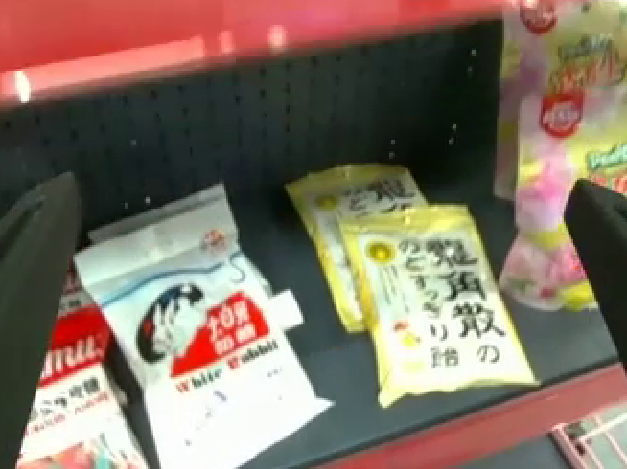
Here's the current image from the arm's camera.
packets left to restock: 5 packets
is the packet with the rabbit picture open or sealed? it looks sealed
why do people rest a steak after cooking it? so it keeps its juices
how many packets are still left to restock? there are 5 packets left to restock.
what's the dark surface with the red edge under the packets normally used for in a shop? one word display
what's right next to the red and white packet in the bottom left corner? the white rabbit bag
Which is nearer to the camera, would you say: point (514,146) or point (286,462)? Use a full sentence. Between point (514,146) and point (286,462), the one closer to the camera is point (286,462).
